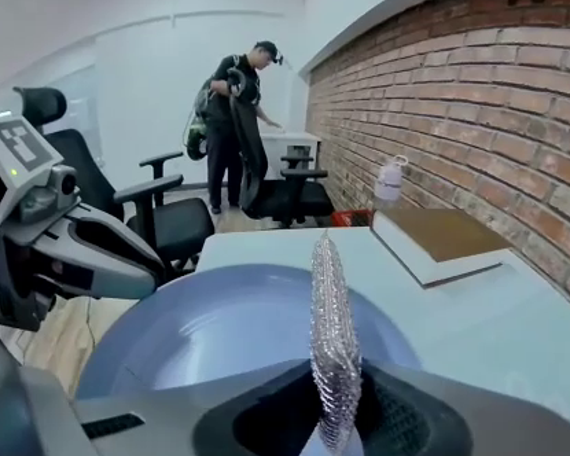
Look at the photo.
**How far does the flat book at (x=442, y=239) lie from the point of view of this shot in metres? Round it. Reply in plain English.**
I'd say 0.25 m.

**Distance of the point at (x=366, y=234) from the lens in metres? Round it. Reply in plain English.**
Its depth is about 0.34 m.

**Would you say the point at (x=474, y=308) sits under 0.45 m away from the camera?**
yes

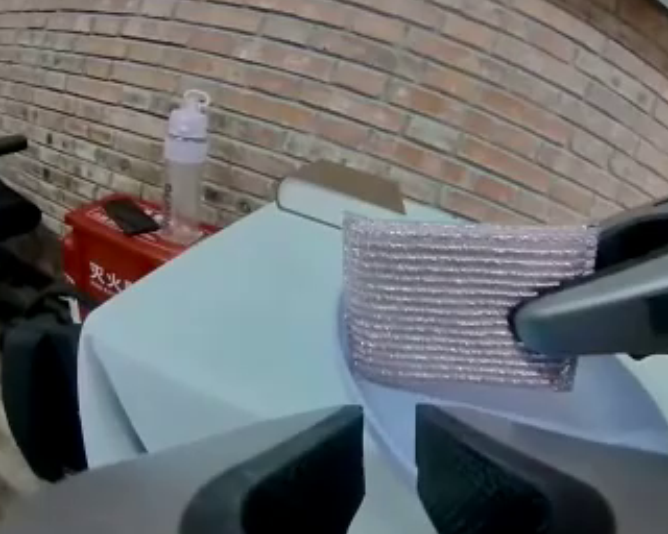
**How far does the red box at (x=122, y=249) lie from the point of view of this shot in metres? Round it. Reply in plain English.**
I'd say 0.65 m.

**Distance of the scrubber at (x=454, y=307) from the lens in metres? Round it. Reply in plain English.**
Its depth is about 0.13 m.

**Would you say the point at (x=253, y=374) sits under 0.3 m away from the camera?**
yes

